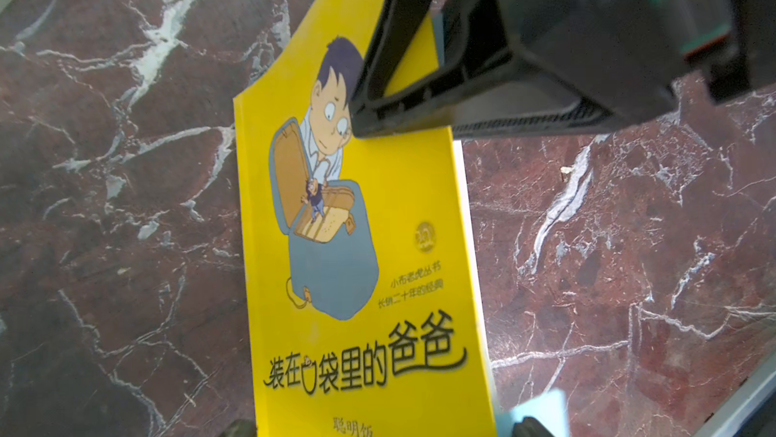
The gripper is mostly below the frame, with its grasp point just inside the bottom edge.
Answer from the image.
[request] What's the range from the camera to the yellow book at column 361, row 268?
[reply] About 12.4 centimeters.
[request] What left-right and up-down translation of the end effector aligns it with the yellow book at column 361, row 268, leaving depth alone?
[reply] Left by 0.8 centimeters; up by 2.5 centimeters.
